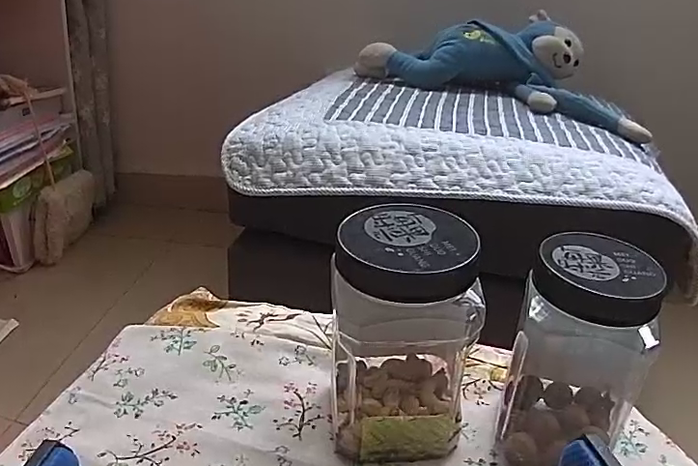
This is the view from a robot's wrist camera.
Q1. Using a heat-style depth colormap where near is light and far is dark, would the nut jar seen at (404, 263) or the blue plush toy be the darker patch? Answer the blue plush toy or the nut jar.
A1. The blue plush toy.

Q2. If the camera swivels sideways, in which direction, right or left, is the blue plush toy lost before it is ever centred?
A2. Left.

Q3. Is the pixel column number of the blue plush toy lower than that of the image's centre column?
A3. No.

